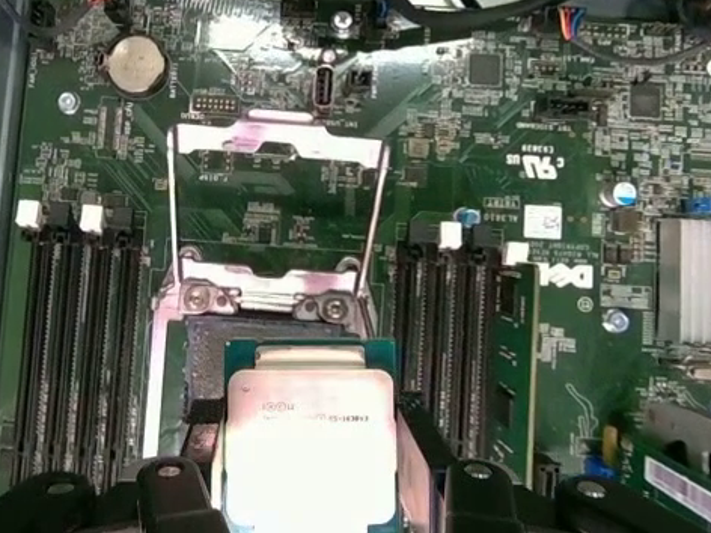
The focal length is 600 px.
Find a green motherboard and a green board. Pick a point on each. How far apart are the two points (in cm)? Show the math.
Green motherboard: at (508, 136), depth ~ 21.0 cm
Green board: at (478, 131), depth ~ 21.1 cm
Difference across the image ~ 1.1 cm
Depth difference = 21.1 - 21.0 = 0.1 cm
Total distance = sqrt(difference across the image**2 + depth difference**2) = sqrt(1.1**2 + 0.1**2) = 1.1 cm
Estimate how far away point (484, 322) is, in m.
0.20
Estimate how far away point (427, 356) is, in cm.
20.0
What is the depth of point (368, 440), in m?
0.15
